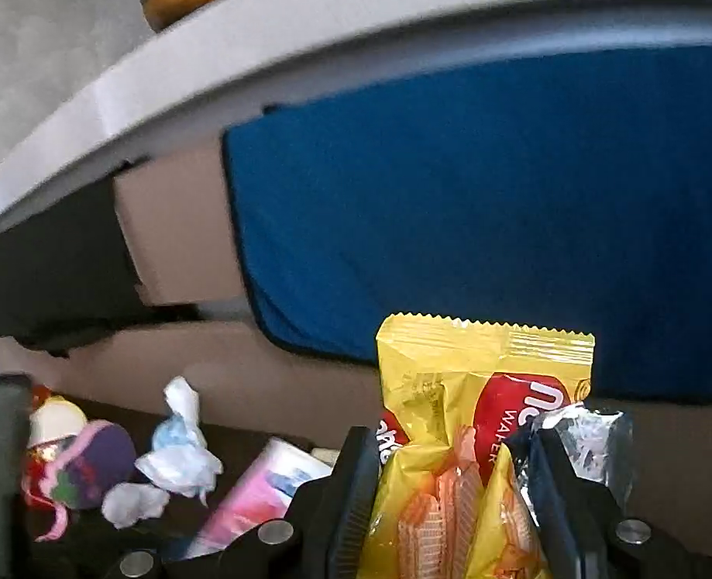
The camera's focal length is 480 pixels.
Depth estimate for the yellow wafer bag at pixel (462, 506), please. (Unit: inches) Answer in JSON. Answer: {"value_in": 3.9}
In terms of distance from the camera, by what margin does the point at (54, 277) exceed the point at (627, 220) (inches)? Answer in JSON. Answer: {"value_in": 10.5}
7 inches — is the blue cloth at pixel (532, 227) closer than that to the camera? Answer in JSON. Answer: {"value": false}
Estimate depth: the point at (495, 160). (Unit: inches) Answer in JSON. Answer: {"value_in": 9.4}
Which is farther from the spot the photo was taken from, the point at (126, 72) or the point at (671, 420)? Answer in JSON. Answer: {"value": "point at (126, 72)"}
